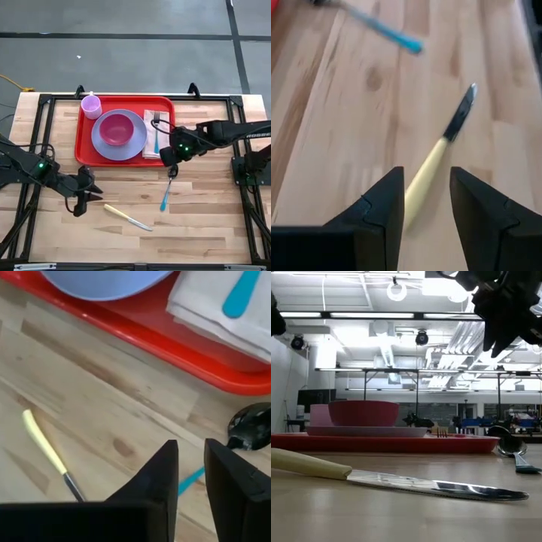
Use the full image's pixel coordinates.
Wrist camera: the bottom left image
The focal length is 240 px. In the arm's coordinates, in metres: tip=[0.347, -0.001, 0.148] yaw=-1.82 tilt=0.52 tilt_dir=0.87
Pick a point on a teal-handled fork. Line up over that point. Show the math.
Teal-handled fork: pixel (242, 289)
Where the gripper would land: (242, 409)
Offset right in the image ≈ -0.006 m
Offset up in the image ≈ 0.110 m
Image right, in the arm's axes = (cos(yaw), sin(yaw)) = (cos(-1.82), sin(-1.82)) = (-0.247, -0.969)
Image up, in the arm's axes = (-sin(yaw), cos(yaw)) = (0.969, -0.247)
Move = offset right × image right + offset up × image up = -0.006 × (-0.247, -0.969) + 0.110 × (0.969, -0.247) = (0.108, -0.021) m
New position = tip + move = (0.347, -0.001) + (0.108, -0.021) = (0.455, -0.022) m
Length of the move = √(0.108² + (-0.021)²) = 0.110 m
Lined up to begin with (within 0.02 m)? 0.110 ≥ 0.02, so no
